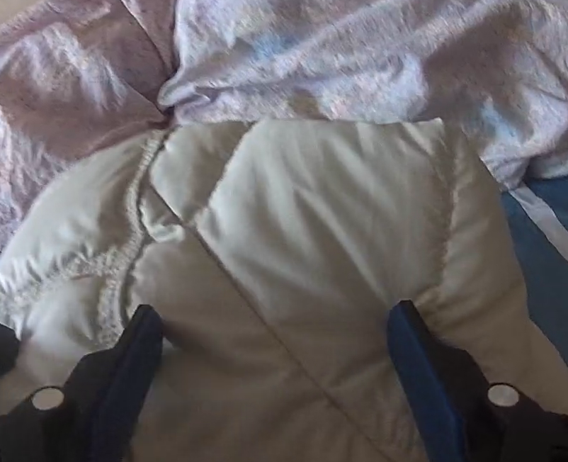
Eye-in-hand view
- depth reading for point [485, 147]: 412 mm
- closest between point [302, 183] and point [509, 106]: Point [302, 183]
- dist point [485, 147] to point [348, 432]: 391 mm
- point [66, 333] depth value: 128 mm
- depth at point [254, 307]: 119 mm
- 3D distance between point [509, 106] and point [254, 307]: 382 mm
